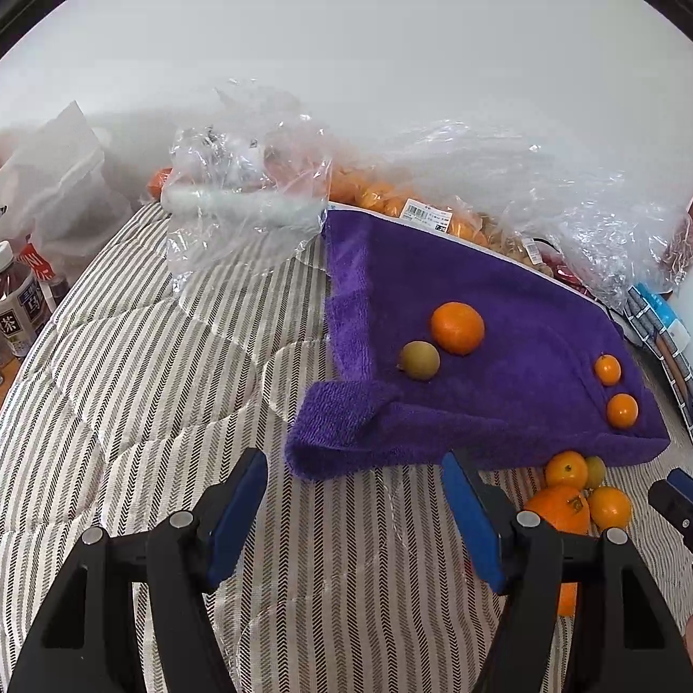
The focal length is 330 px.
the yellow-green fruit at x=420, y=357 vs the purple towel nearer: yellow-green fruit
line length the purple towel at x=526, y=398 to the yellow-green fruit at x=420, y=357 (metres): 0.10
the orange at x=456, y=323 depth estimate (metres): 0.22
